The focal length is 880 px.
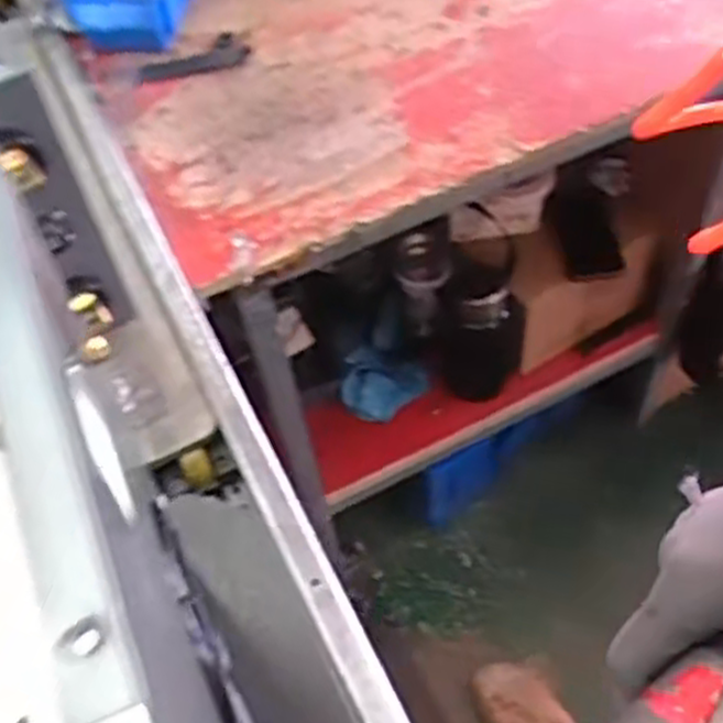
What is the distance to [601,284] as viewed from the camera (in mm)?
1196

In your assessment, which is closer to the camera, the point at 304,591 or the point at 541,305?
the point at 304,591

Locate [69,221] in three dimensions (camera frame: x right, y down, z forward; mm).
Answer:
(-199, -96, 603)

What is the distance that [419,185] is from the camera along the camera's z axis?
2.649 ft

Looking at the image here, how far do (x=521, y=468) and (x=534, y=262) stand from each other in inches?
12.36

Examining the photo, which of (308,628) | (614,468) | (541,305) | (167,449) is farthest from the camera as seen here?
(614,468)

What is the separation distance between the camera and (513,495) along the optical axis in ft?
4.444

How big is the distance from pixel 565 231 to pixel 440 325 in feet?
0.982

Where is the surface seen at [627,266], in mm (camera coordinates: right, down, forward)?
(372, -132, 1206)

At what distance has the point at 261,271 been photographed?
0.745m

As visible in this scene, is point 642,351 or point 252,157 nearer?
point 252,157

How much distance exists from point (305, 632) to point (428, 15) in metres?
0.698

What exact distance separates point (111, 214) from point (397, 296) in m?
0.552

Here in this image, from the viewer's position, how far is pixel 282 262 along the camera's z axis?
753mm

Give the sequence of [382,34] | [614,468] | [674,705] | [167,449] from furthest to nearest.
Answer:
[614,468]
[382,34]
[167,449]
[674,705]

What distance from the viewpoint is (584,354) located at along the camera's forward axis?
1.358m

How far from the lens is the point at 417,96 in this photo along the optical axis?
0.884m

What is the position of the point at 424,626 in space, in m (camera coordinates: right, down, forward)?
(0.097, 0.407, 1.361)

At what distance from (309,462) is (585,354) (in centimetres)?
51.7

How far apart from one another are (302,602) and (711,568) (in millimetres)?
318

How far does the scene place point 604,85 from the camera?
0.972m

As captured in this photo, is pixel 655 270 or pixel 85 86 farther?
pixel 655 270

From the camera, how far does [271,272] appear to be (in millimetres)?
754
